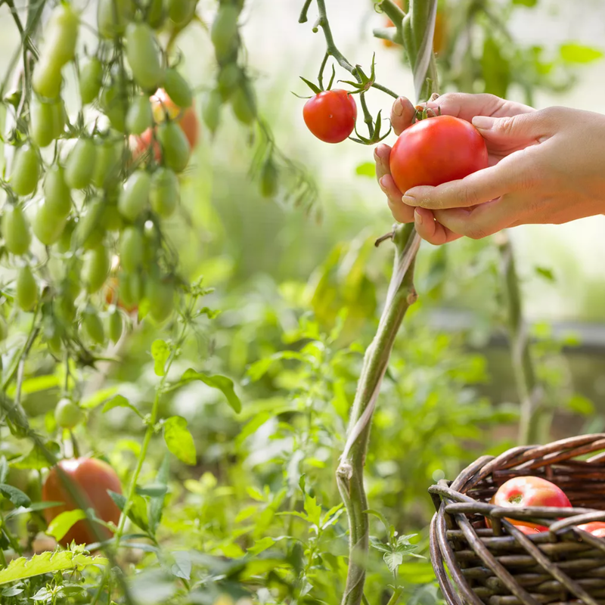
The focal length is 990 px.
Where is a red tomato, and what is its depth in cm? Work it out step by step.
Location: (436, 153)
Edges: (390, 166), (484, 139)
Apparent size = √((484 − 390)² + (166 − 139)²) = 98 px
Real size ≈ 7.6 cm
Distance = focal length × real size / apparent size = 990 × 7.6 / 98 = 76.8 cm
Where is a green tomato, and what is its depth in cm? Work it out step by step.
Location: (144, 56)
Edges: (135, 23), (151, 91)
Apparent size = √((151 − 135)² + (91 − 23)²) = 70 px
Real size ≈ 5.1 cm
Distance = focal length × real size / apparent size = 990 × 5.1 / 70 = 72.1 cm
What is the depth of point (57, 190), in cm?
76.8
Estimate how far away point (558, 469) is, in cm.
89.2
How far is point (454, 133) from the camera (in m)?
0.76
